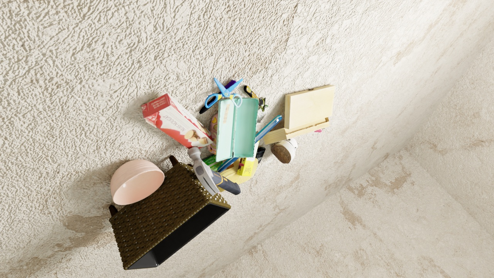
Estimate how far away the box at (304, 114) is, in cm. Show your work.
Edge pixels: (264, 143), (334, 86)
Actual span parallel to the image plane ≈ 33.8 cm
Span in the image = √((334 − 264)² + (143 − 86)²) = 90 px
Focal length ≈ 350 px
Distance = focal length × actual span / span in the image = 350 × 33.8 / 90 = 131.4 cm
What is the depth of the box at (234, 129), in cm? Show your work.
Edge pixels: (243, 97), (239, 157)
Actual span parallel to the image plane ≈ 17.7 cm
Span in the image = √((243 − 239)² + (157 − 97)²) = 60 px
Distance = focal length × actual span / span in the image = 350 × 17.7 / 60 = 103.2 cm
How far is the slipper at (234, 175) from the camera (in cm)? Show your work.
Edge pixels: (218, 187), (255, 171)
Actual span parallel to the image plane ≈ 15.5 cm
Span in the image = √((255 − 218)² + (187 − 171)²) = 40 px
Distance = focal length × actual span / span in the image = 350 × 15.5 / 40 = 135.6 cm
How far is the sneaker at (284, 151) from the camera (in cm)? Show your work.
Edge pixels: (270, 148), (296, 148)
Actual span parallel to the image plane ≈ 10.5 cm
Span in the image = 296 − 270 = 26 px
Distance = focal length × actual span / span in the image = 350 × 10.5 / 26 = 141.3 cm
